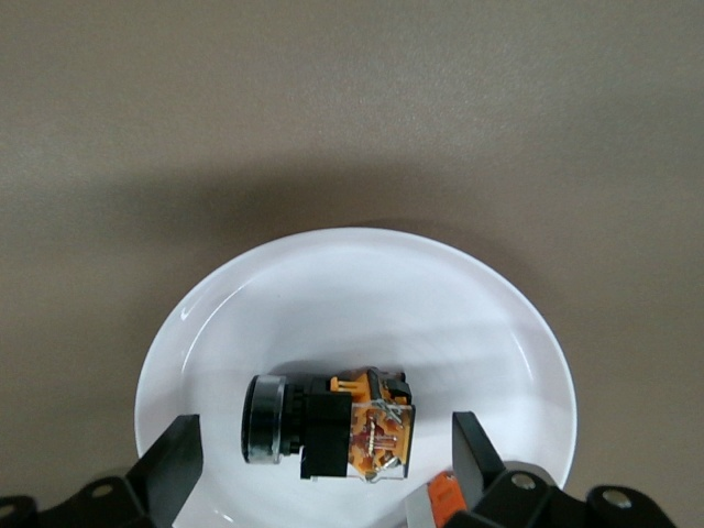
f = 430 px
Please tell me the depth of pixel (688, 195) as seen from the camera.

171 mm

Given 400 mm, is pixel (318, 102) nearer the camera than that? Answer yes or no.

yes

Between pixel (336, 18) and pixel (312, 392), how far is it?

142 mm

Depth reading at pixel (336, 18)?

156 mm

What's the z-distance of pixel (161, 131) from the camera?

167 mm

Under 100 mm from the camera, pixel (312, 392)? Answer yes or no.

no

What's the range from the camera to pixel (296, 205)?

174 mm

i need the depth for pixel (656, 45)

158 mm

